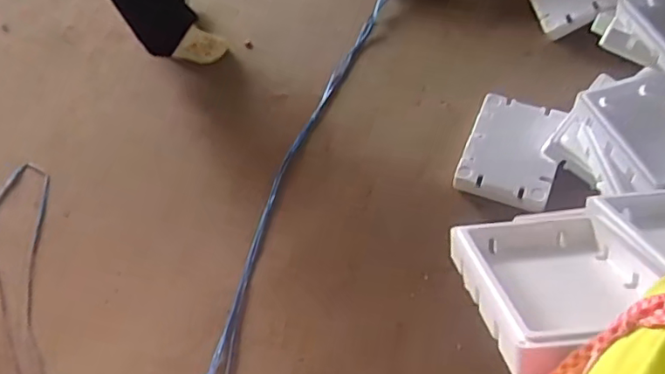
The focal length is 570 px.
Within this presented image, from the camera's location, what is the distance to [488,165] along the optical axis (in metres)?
1.588

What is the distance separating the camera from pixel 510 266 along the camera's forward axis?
92.5cm

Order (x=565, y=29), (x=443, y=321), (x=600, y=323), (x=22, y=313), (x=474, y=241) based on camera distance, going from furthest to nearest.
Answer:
(x=565, y=29), (x=22, y=313), (x=443, y=321), (x=474, y=241), (x=600, y=323)

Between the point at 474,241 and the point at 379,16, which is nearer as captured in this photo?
the point at 474,241

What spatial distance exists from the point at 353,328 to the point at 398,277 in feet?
0.585

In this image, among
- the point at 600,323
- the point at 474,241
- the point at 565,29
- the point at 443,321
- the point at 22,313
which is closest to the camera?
the point at 600,323

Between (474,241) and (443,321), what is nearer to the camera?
(474,241)

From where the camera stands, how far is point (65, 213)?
1723 millimetres

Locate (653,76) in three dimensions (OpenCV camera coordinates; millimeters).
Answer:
(783, -270, 1398)

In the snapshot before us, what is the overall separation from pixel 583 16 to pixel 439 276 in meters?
1.016

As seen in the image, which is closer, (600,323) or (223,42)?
(600,323)

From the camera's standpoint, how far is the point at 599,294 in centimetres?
86.3

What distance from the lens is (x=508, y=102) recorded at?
169.6 centimetres

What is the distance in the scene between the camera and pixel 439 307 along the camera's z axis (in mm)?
1406

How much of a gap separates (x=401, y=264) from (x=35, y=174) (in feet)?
3.867

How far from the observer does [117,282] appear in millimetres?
1709

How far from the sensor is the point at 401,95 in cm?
183.8

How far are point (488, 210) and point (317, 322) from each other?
1.922 feet

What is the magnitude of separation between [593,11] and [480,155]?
0.685 meters

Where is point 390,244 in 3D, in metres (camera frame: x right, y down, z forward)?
(0.154, 0.152, 1.522)

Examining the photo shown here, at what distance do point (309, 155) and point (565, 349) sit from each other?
1070mm

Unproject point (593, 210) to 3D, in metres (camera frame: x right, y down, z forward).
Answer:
(0.454, 0.040, 0.995)

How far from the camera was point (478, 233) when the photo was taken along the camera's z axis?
973 millimetres
